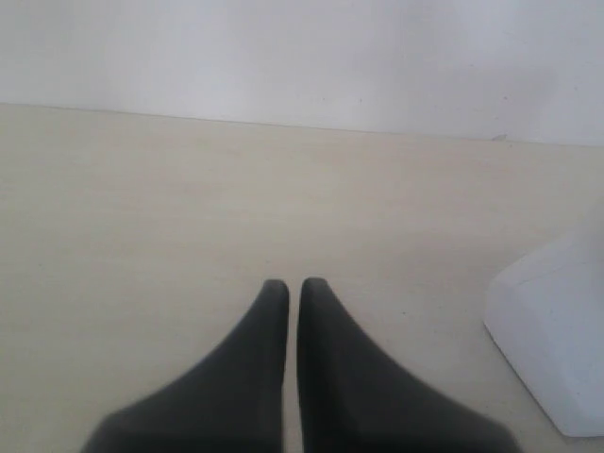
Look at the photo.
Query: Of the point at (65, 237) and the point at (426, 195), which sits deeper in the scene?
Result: the point at (426, 195)
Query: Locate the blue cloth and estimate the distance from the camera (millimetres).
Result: I can't tell, because I don't see any blue cloth.
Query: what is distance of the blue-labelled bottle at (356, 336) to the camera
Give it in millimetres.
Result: I can't spot any blue-labelled bottle.
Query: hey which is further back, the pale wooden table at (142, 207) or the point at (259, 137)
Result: the point at (259, 137)
